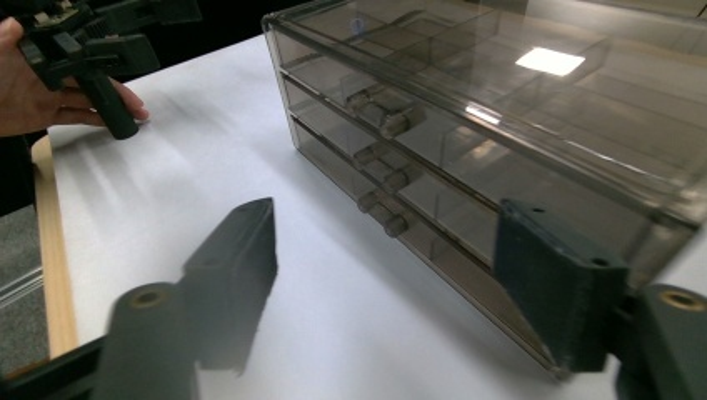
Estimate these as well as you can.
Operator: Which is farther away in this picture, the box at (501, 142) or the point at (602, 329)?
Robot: The box at (501, 142).
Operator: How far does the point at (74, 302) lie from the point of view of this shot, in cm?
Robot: 21.8 cm.
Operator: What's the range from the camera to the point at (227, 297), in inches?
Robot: 2.7 in.
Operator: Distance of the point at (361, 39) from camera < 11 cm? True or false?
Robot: False.
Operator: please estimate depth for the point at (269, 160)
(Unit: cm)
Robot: 29.5 cm.
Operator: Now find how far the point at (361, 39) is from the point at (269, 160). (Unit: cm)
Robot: 11.7 cm.
